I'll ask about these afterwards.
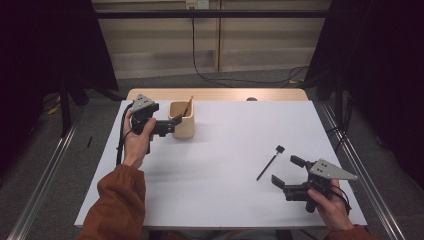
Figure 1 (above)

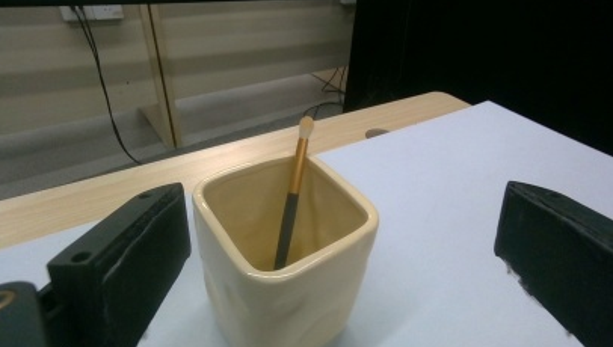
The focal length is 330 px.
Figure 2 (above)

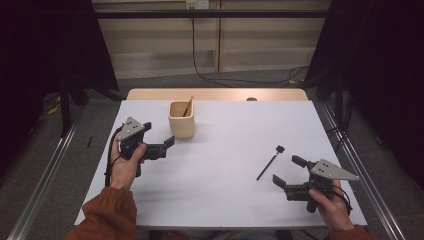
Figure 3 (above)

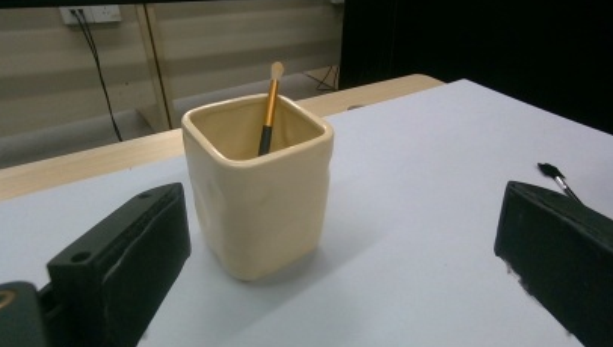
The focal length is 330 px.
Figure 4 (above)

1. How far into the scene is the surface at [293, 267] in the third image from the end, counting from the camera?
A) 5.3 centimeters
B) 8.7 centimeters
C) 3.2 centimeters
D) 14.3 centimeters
D
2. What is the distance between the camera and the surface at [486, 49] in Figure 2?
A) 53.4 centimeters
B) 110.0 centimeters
B
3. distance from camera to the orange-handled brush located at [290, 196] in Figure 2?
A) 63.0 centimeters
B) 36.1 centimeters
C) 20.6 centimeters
C
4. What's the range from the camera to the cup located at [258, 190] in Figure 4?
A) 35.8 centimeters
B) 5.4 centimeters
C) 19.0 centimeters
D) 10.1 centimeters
C
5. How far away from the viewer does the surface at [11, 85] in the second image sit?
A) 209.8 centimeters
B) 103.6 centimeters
B
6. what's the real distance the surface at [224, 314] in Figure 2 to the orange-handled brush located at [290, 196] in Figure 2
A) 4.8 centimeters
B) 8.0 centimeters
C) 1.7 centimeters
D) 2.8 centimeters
B
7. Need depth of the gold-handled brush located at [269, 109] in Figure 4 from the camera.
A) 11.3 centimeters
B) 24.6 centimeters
B
